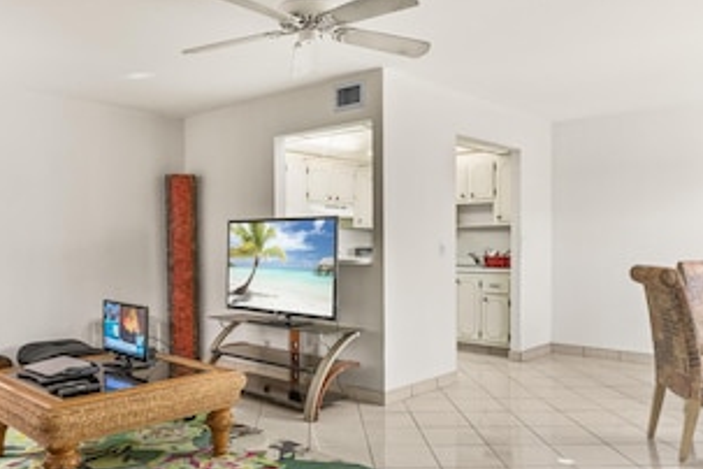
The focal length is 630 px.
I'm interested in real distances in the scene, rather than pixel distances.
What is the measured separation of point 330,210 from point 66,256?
8.55 ft

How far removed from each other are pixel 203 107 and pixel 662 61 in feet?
12.2

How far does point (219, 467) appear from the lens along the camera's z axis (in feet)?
10.6

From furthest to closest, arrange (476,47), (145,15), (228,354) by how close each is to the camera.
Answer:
1. (228,354)
2. (476,47)
3. (145,15)

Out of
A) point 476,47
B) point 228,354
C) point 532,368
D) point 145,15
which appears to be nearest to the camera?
point 145,15

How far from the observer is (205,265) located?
5.91 meters

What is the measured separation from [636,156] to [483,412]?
3.16 metres

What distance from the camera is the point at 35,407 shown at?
9.09 ft

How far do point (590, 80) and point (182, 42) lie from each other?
307cm

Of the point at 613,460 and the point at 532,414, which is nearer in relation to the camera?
the point at 613,460

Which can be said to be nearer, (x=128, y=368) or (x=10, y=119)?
(x=128, y=368)

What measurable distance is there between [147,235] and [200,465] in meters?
3.09

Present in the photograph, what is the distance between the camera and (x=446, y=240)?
5116 millimetres

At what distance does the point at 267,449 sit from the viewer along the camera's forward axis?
356 centimetres

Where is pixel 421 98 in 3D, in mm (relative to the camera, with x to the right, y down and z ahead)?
(520, -1036, 4884)

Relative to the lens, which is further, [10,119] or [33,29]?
[10,119]

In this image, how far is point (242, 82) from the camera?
15.9ft

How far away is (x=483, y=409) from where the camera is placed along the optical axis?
14.7 ft

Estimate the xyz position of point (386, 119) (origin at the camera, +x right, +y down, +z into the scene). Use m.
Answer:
(0.24, -0.81, 4.52)

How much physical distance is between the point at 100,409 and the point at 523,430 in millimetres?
2538

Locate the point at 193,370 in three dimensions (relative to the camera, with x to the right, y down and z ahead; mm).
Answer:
(-905, 773, 3554)

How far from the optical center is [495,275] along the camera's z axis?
6601 mm

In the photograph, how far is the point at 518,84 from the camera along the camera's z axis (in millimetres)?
5057
